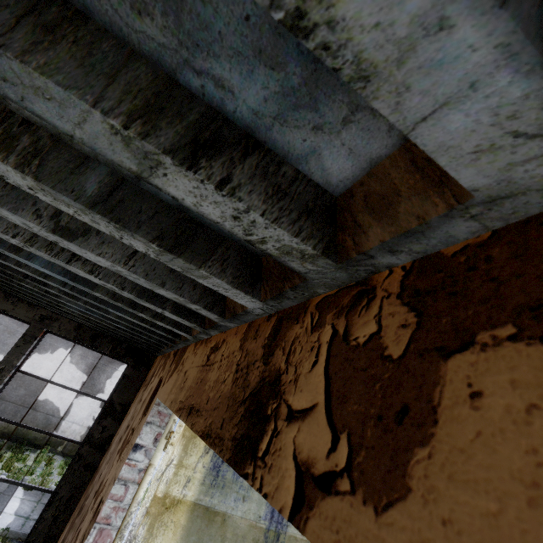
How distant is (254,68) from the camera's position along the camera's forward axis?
58cm

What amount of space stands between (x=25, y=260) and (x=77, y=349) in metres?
14.3

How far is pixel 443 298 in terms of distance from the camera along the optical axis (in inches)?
21.2

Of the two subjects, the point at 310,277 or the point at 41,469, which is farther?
the point at 41,469

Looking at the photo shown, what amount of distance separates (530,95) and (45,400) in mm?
17224

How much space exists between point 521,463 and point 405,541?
202 mm

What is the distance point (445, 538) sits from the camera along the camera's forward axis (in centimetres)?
36

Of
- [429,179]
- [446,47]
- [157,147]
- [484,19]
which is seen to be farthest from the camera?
[157,147]

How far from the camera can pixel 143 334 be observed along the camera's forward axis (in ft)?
12.4

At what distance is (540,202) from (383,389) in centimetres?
43

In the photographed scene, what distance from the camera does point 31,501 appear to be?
8.09 metres

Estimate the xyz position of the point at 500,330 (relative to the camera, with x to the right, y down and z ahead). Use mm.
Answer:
(357, 92, 424)

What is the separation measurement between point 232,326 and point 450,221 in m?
1.42

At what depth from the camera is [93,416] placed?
512 inches

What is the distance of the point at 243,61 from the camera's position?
57 centimetres

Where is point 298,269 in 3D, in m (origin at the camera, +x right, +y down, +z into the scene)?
(0.09, -0.01, 0.88)

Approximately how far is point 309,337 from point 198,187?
574 mm

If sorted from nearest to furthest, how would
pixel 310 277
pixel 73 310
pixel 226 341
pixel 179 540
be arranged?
pixel 310 277 → pixel 226 341 → pixel 179 540 → pixel 73 310

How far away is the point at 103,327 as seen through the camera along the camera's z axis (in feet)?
16.1

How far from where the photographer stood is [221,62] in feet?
1.93

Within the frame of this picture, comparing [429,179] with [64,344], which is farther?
[64,344]

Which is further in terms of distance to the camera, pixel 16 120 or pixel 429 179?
pixel 16 120

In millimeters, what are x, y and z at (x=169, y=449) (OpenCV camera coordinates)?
(-1108, 1926, 2941)
